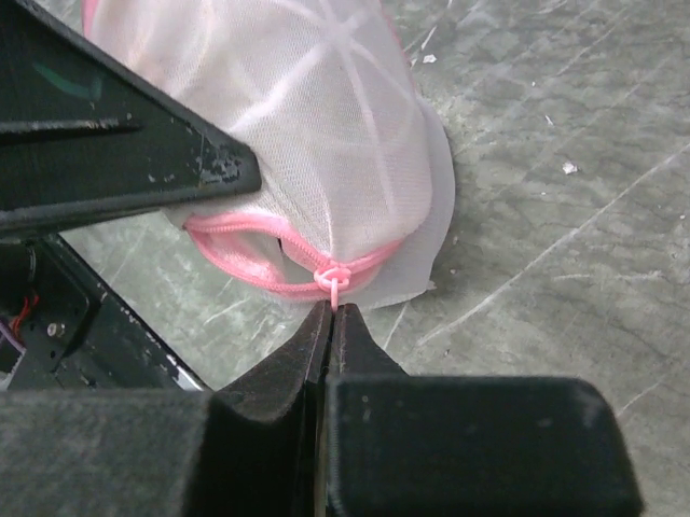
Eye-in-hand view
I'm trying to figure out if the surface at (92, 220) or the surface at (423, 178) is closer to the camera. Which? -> the surface at (92, 220)
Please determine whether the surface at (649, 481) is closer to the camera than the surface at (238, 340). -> yes
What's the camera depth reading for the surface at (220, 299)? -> 32.3 centimeters
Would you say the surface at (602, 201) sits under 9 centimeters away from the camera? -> no
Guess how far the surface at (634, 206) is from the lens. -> 22.0 centimeters
